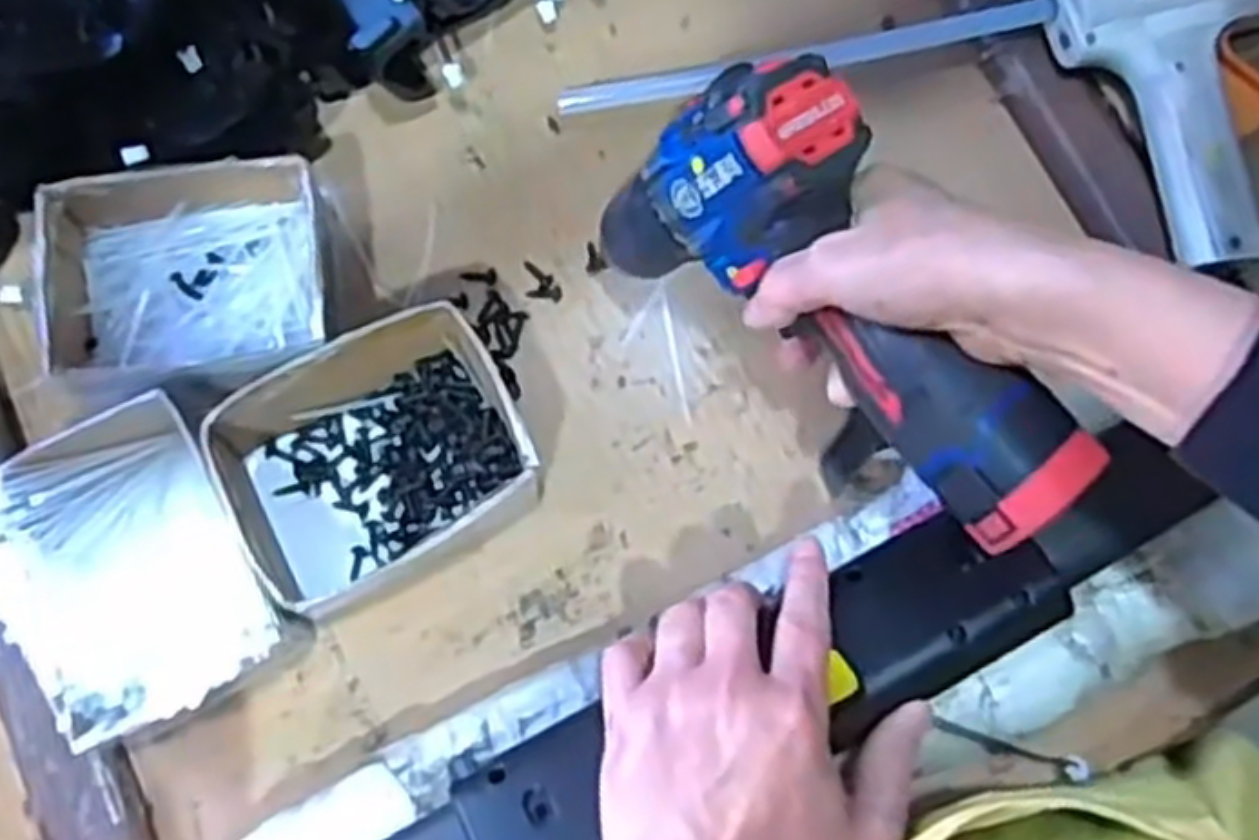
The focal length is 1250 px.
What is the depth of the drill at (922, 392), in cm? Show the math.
Edges: (667, 125), (1109, 463)
True size ≈ 21.8 cm
Apparent size = √((1109 − 667)² + (463 − 125)²) = 556 px
Distance = focal length × true size ÷ apparent size = 1250 × 21.8 ÷ 556 = 49.0 cm
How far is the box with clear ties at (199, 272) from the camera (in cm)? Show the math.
Edges: (34, 270), (327, 270)
True size ≈ 13.0 cm
Apparent size = 327 − 34 = 293 px
Distance = focal length × true size ÷ apparent size = 1250 × 13.0 ÷ 293 = 55.5 cm
